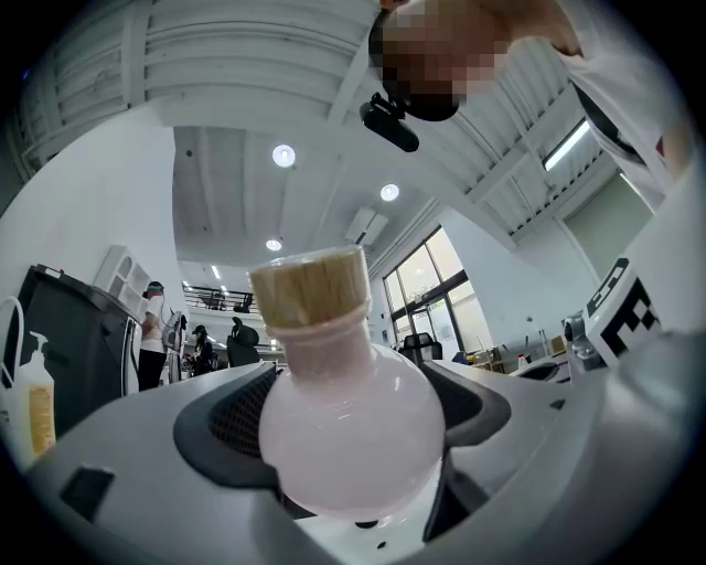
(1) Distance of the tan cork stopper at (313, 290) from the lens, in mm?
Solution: Estimated at 63 millimetres.
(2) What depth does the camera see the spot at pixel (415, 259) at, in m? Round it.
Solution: Maybe 5.70 metres.
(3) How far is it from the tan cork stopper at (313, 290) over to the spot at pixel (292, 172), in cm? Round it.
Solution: I get 564 centimetres.
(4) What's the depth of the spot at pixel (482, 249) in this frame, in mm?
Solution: That's 3255 millimetres.
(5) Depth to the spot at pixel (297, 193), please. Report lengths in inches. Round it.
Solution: The camera is 195 inches from the spot at pixel (297, 193).
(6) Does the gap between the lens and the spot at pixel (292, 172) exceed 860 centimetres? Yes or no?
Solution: no
